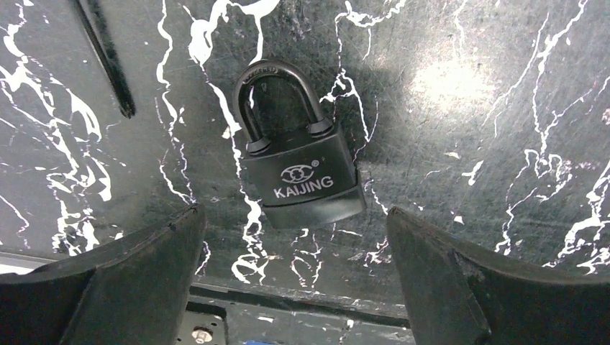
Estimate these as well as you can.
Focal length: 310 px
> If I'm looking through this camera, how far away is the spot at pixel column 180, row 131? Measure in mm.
179 mm.
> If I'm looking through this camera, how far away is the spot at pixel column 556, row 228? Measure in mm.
187 mm.
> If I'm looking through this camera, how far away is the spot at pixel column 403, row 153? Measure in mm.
171 mm.
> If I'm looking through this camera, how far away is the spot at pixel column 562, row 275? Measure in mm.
72 mm.
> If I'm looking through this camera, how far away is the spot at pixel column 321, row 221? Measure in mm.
164 mm.
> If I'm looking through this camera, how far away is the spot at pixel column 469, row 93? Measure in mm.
148 mm.
